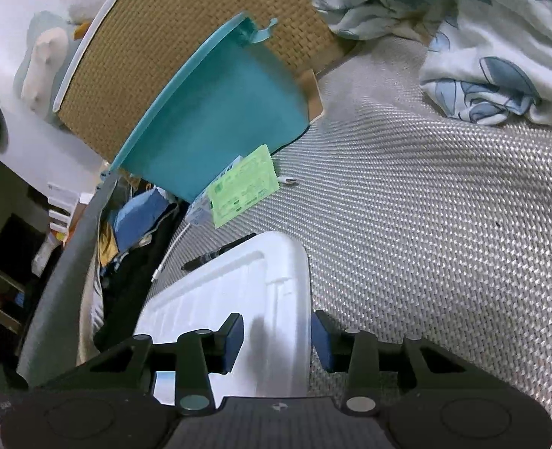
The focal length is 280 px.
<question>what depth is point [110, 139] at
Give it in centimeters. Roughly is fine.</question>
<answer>The depth is 59 cm.</answer>
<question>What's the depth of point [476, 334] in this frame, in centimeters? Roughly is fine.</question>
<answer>Estimated at 9 cm.</answer>
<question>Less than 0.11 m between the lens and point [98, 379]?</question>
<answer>Yes.</answer>
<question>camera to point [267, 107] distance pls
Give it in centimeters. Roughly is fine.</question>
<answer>I'd estimate 29 cm.</answer>
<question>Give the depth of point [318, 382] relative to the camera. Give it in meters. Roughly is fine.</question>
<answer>I'd say 0.13 m.</answer>
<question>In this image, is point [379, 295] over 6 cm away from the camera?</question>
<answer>Yes.</answer>
